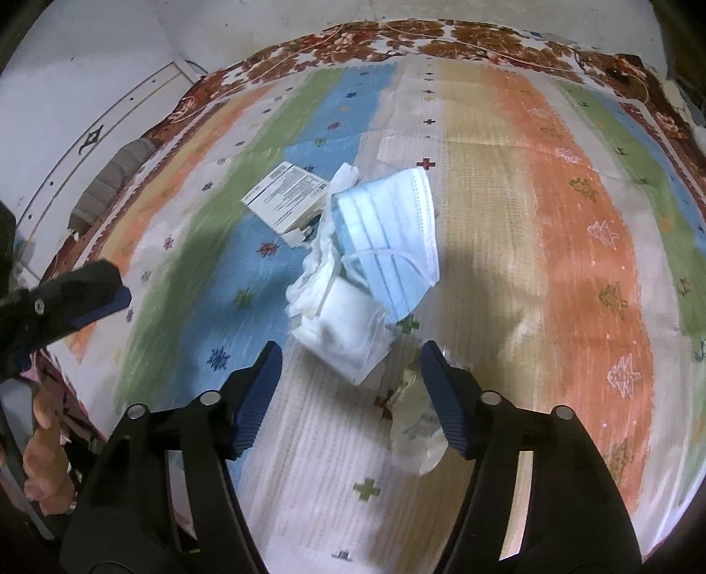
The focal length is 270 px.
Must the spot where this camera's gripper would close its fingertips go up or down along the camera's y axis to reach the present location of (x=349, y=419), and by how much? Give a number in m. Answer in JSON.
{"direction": "down", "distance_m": 0.052}

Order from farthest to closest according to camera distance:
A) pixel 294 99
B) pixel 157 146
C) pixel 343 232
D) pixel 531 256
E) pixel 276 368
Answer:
pixel 157 146 > pixel 294 99 > pixel 531 256 > pixel 343 232 > pixel 276 368

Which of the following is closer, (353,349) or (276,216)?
(353,349)

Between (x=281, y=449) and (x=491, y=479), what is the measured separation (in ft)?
0.495

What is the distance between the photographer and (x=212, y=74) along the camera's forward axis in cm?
85.3

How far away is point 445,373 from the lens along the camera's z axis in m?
0.083

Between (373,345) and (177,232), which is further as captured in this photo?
(177,232)

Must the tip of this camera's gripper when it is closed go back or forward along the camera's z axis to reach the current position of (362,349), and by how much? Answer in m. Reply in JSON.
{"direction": "forward", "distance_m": 0.034}

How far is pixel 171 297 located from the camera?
253 mm

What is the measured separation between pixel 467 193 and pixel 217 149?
456 millimetres

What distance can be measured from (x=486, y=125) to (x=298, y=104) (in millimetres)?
353

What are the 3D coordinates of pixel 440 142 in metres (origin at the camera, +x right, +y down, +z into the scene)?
(0.106, -0.161, 0.279)

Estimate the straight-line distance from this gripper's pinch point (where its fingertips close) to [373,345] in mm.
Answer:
39

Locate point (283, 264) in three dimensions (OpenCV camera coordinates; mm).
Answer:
(-60, -13, 239)

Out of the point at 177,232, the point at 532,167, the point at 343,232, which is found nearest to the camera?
the point at 343,232

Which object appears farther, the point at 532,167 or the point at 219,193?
the point at 219,193

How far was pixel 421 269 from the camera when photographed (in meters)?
0.180

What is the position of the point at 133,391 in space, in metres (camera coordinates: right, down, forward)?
(-0.229, 0.118, 0.199)

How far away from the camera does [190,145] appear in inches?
20.46

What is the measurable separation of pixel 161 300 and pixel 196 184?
22.5 centimetres

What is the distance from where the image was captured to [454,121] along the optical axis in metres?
0.300

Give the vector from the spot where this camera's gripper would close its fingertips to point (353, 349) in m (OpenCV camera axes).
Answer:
(0.001, 0.007, 0.034)

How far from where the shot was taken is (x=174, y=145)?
0.572 meters

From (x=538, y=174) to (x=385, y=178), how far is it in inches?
7.77

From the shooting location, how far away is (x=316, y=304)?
17.3cm

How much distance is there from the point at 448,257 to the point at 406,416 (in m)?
0.124

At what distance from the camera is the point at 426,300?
7.47 inches
